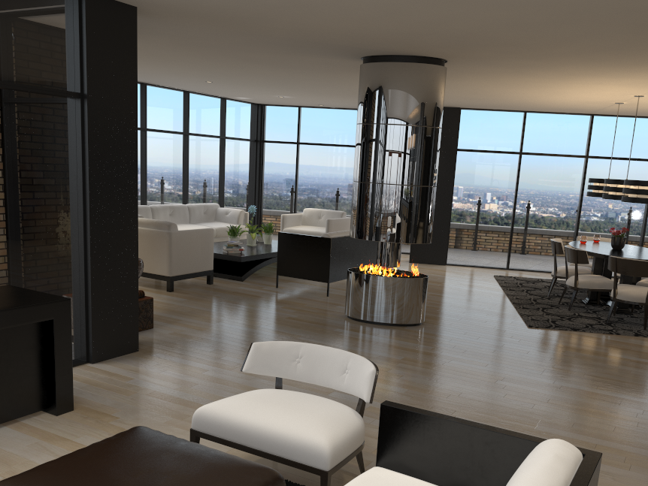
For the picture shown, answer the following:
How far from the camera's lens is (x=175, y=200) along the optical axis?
11668 millimetres

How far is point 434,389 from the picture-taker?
16.4ft

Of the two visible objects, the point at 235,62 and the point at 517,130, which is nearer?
the point at 235,62

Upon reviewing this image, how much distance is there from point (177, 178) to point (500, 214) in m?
5.68

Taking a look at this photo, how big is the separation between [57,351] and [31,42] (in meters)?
2.13

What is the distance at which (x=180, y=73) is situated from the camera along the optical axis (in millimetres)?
9340

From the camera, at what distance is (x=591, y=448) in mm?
4019

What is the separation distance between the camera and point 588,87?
8.17 meters

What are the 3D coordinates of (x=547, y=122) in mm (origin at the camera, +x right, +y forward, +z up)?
(3809, 11488, 2035)

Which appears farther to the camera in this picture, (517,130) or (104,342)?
(517,130)

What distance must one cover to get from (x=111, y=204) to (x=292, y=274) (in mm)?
3743

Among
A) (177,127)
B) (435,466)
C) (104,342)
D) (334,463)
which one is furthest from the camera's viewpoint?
(177,127)

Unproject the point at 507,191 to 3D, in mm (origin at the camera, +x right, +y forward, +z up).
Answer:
(3206, 11709, 887)

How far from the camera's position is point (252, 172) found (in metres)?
13.5

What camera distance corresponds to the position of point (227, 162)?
12.8 metres

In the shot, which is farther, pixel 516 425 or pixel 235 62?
pixel 235 62

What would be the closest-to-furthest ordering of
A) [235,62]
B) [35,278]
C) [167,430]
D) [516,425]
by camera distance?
[167,430], [516,425], [35,278], [235,62]

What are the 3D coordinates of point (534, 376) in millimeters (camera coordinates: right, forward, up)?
(1775, 5474, -1123)

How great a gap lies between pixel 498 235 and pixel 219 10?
308 inches

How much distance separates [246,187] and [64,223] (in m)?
8.41

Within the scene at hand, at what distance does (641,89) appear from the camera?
26.3 feet

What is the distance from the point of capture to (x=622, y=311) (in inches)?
326

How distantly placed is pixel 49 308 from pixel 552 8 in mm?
3748
